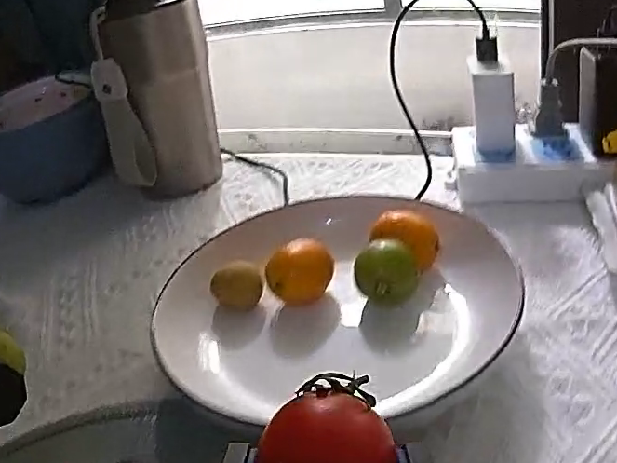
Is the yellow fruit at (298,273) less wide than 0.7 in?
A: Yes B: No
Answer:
B
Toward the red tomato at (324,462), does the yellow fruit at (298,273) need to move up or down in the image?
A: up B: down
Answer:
B
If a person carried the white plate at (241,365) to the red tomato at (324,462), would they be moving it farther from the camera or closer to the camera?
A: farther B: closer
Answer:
B
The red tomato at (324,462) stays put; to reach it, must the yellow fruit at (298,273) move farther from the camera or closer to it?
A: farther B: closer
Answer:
B
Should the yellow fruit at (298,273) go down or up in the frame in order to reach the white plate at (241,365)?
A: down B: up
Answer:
A
